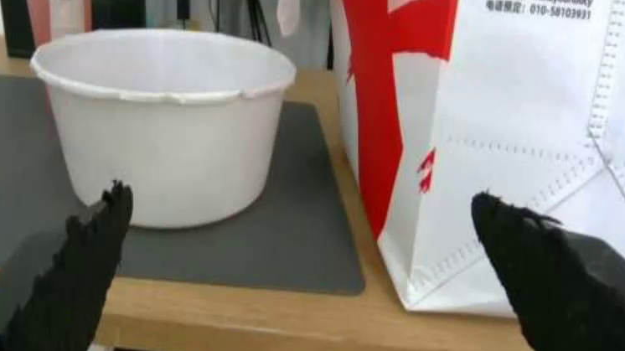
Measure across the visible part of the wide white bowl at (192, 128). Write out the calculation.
Real size ≈ 17.8 cm
Opposite edges: (57, 128), (276, 128)
Size in the image = 276 - 57 = 219 px
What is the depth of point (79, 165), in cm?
33.1
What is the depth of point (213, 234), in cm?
34.6
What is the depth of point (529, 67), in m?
0.238
